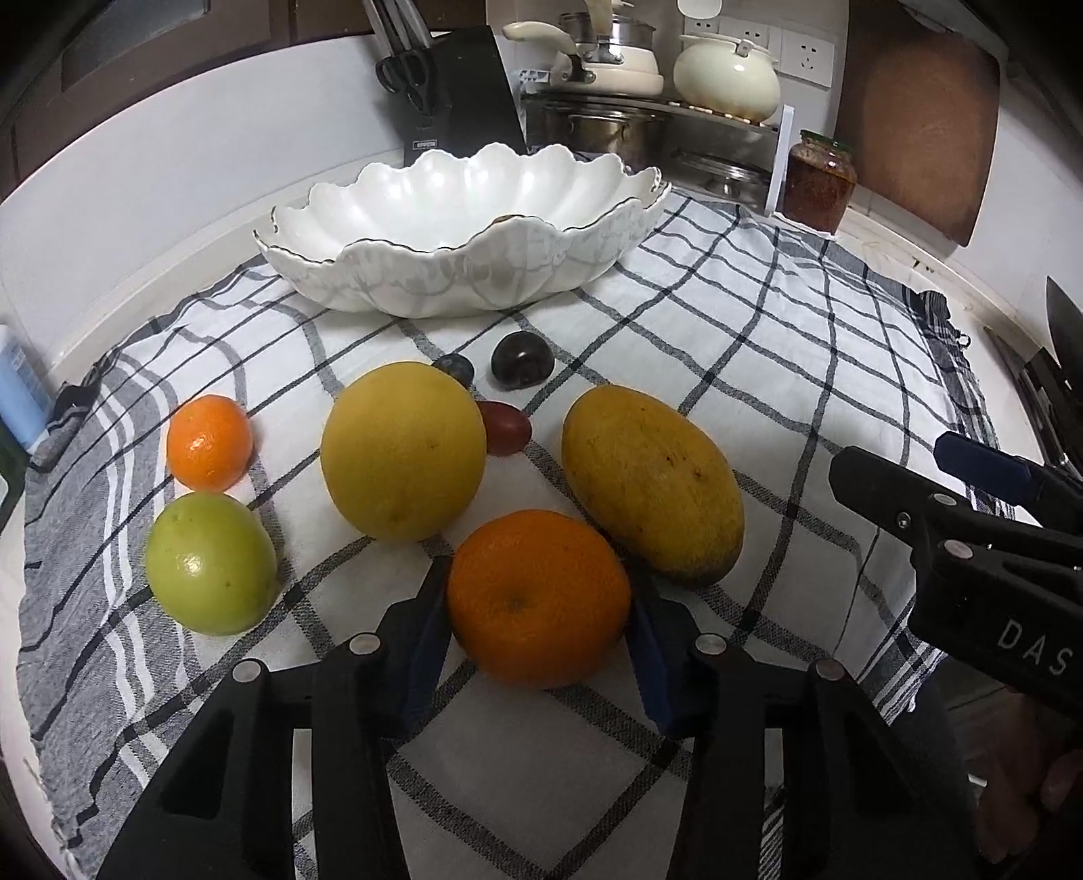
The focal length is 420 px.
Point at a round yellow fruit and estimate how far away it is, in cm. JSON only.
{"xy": [403, 451], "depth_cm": 10.7}
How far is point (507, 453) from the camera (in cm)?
16.3
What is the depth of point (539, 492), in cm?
15.4
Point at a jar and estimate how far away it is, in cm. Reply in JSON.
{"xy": [818, 179], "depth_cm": 35.8}
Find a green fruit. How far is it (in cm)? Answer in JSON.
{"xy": [210, 565], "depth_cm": 9.2}
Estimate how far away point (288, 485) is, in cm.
15.5
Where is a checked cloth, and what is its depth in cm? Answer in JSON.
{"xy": [744, 324], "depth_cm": 23.5}
